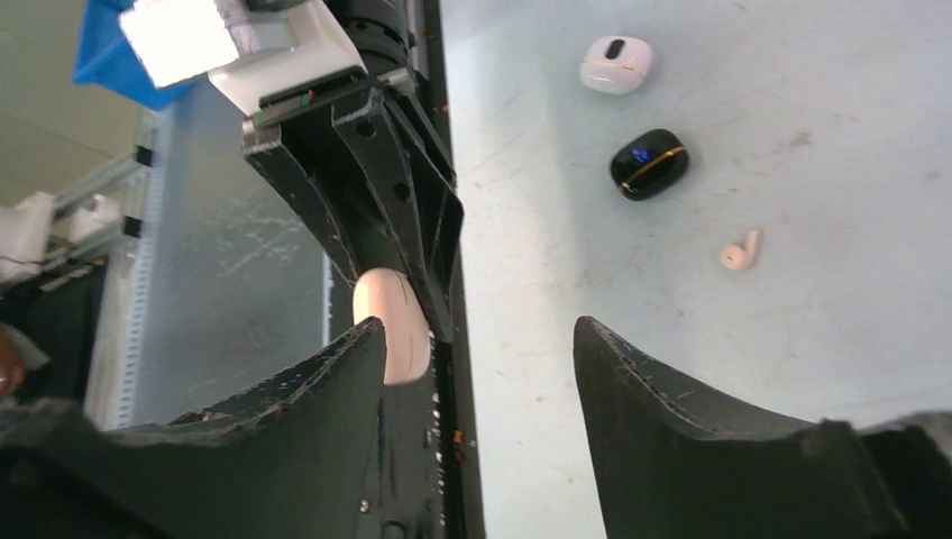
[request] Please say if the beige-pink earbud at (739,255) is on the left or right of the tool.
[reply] My answer: right.
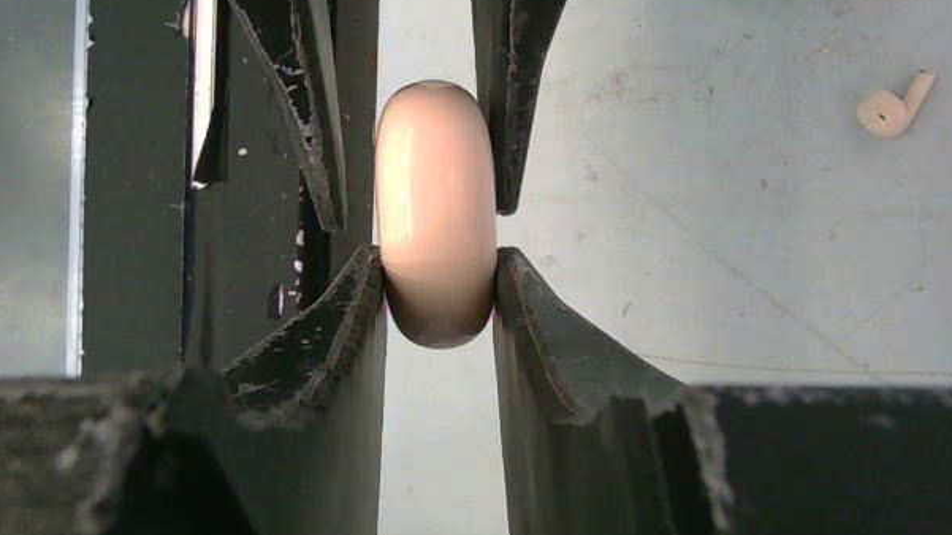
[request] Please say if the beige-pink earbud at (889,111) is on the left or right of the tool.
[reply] My answer: right.
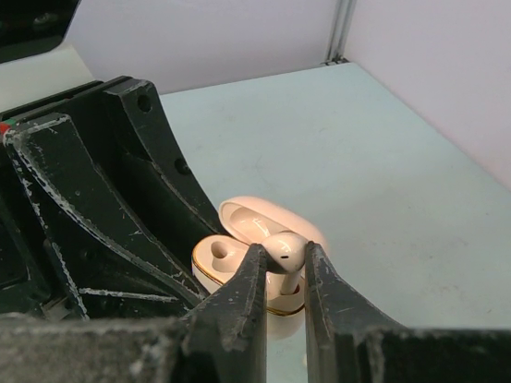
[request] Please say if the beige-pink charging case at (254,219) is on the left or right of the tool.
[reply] My answer: left.
